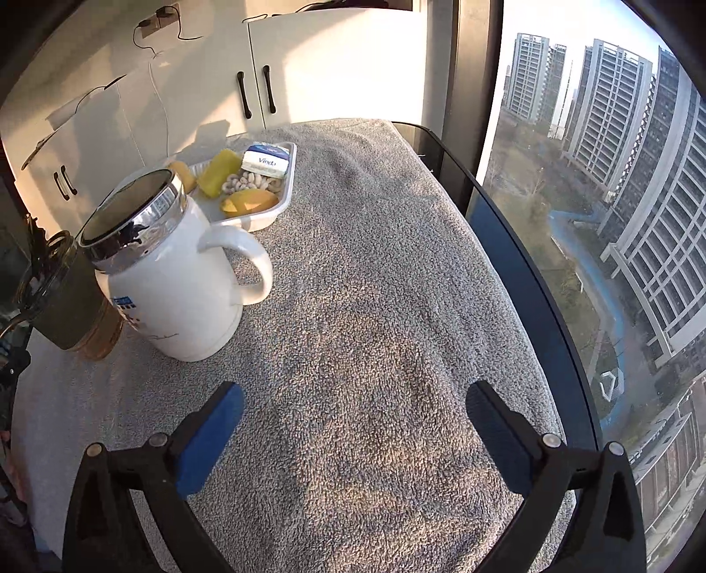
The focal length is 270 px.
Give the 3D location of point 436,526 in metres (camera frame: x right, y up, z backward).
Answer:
(0.047, -0.126, -0.112)

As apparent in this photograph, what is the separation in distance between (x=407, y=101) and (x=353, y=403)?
0.685 metres

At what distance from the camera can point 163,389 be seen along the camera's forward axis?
162 mm

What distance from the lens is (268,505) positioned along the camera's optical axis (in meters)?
0.121

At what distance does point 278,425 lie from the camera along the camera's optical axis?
151mm

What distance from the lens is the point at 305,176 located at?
32.2 cm

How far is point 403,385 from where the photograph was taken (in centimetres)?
16.7

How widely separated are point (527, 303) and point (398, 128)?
43.7cm

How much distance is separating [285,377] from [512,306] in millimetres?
186

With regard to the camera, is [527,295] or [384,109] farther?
[384,109]

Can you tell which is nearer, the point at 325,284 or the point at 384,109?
the point at 325,284

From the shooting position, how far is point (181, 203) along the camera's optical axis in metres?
0.122

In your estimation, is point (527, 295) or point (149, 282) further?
point (527, 295)

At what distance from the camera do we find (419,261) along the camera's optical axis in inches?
8.96

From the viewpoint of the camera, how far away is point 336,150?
1.190ft

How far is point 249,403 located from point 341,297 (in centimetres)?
10.3

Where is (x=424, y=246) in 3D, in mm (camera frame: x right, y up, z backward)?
(64, 55, -238)
